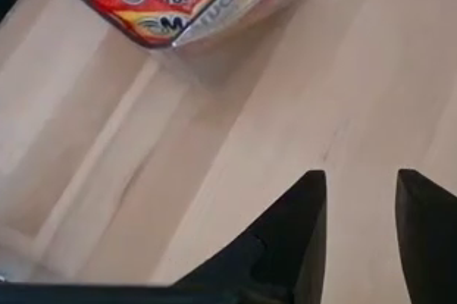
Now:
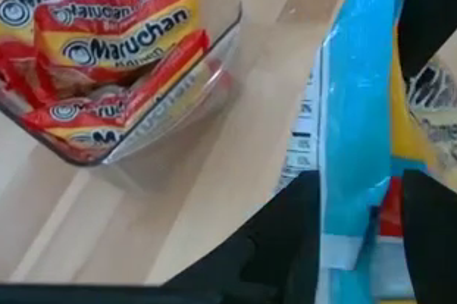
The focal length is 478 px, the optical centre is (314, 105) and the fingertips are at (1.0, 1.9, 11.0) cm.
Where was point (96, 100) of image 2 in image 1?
out of view
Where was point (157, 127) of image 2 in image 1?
[224, 16]
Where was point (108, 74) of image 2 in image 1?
out of view
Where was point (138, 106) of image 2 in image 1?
out of view
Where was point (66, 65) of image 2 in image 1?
out of view
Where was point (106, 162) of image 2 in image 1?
[175, 44]
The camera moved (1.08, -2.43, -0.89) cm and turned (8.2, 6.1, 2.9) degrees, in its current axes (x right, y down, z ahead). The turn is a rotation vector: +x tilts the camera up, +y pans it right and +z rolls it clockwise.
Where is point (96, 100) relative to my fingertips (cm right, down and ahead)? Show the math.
In image 1: out of view, so can't triangulate
Depth by eye ≈ 31.6 cm
Right of the camera = (x - centre x) × depth / focal length = (96 - 314) × 31.6 / 478 = -14.4 cm
Down from the camera = (y - centre y) × depth / focal length = (100 - 105) × 31.6 / 478 = -0.3 cm
From the fingertips = (right, down, depth) - fingertips = (-14.4, -0.3, 31.6) - (1.0, 1.9, 11.0) = (-15.4, -2.2, 20.6) cm
Between the fingers? no
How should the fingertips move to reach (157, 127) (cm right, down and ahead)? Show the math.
In image 1: (224, 16)
Lens distortion: small
Corrected for the turn = (224, 16) rotated by (-8.2, -6.1, -2.9) degrees = (169, 90)
Disparity in y = 90 - 127 = -37 px
Pixels from centre = 90 - 105 = -15 px
Depth = (focal length × move down - pixels from centre × move ahead) / disparity = (478 × (-2.43) - (-15) × (-0.89)) / (-37) = (-1161.54 - 13.35) / (-37) = -1174.89 / (-37) = 31.8 cm
Right of the camera = (x - centre x) × depth / focal length = (157 - 314) × 31.8 / 478 = -10.4 cm
Down from the camera = (y - centre y) × depth / focal length = (127 - 105) × 31.8 / 478 = 1.5 cm
From the fingertips = (right, down, depth) - fingertips = (-10.4, 1.5, 31.8) - (1.0, 1.9, 11.0) = (-11.4, -0.4, 20.8) cm
Between the fingers? no
